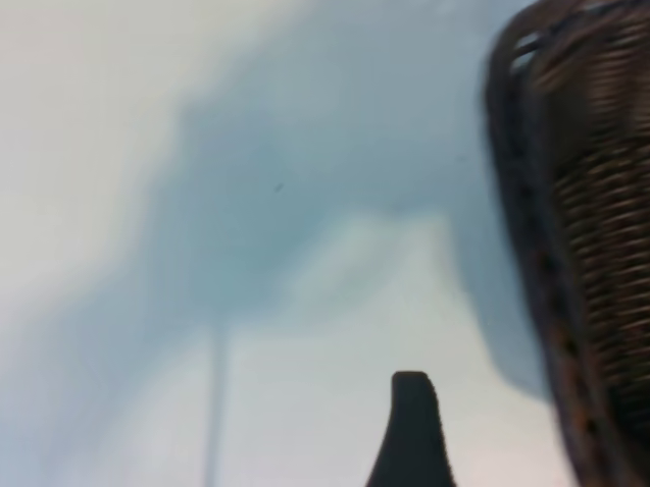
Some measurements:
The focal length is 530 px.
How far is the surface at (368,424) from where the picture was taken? 0.277 metres.
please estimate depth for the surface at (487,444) 0.268 metres.
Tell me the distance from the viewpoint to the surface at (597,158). 0.257 metres.
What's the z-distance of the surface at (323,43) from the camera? 0.277 metres.
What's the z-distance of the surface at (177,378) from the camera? 0.294 metres.
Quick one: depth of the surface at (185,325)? 0.292 metres.
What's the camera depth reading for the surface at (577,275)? 0.258 metres.
